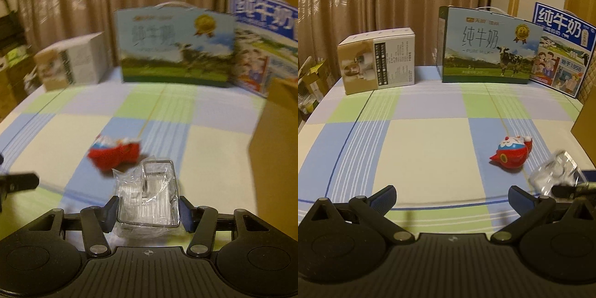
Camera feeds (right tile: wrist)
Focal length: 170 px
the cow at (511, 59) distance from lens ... 15.5 inches
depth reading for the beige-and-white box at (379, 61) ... 12.9 inches
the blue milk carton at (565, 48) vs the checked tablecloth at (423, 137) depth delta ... 3.5 inches
